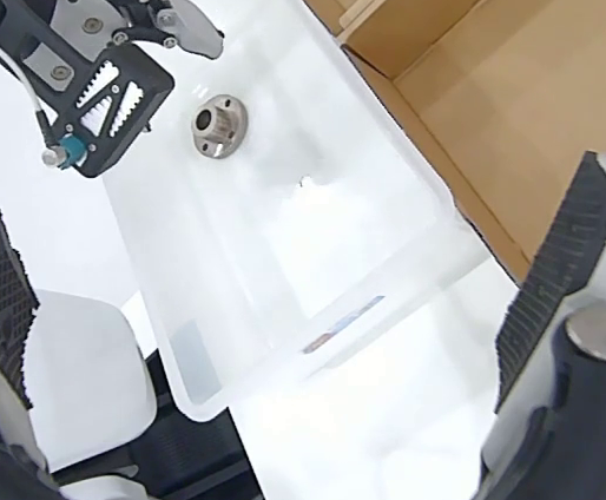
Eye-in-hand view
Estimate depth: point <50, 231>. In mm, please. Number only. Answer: 1904
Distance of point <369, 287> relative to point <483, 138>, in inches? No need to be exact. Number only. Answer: 5
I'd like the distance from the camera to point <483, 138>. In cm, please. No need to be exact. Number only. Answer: 34
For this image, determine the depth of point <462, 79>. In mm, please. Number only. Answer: 355
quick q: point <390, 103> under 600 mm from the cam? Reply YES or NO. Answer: YES
